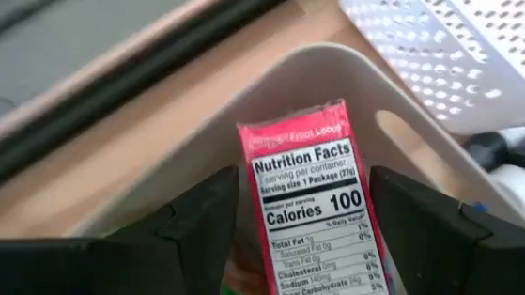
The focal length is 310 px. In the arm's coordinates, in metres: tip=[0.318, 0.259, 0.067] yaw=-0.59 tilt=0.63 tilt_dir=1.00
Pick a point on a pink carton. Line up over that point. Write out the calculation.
Pink carton: at (312, 197)
Spot straight below the gripper: (306, 181)
Error right in the image ≈ 0.000 m
Error up in the image ≈ -0.006 m
Image right, in the arm's axes = (cos(yaw), sin(yaw)) = (cos(-0.59), sin(-0.59)) = (0.831, -0.556)
Image up, in the arm's axes = (-sin(yaw), cos(yaw)) = (0.556, 0.831)
Move = error right × image right + error up × image up = 0.000 × (0.831, -0.556) + (-0.006) × (0.556, 0.831) = (-0.003, -0.005) m
New position = tip + move = (0.318, 0.259) + (-0.003, -0.005) = (0.315, 0.254) m
Length of the move = √((-0.003)² + (-0.005)²) = 0.006 m
Lined up to begin with (within 0.02 m)? 0.006 < 0.02, so yes
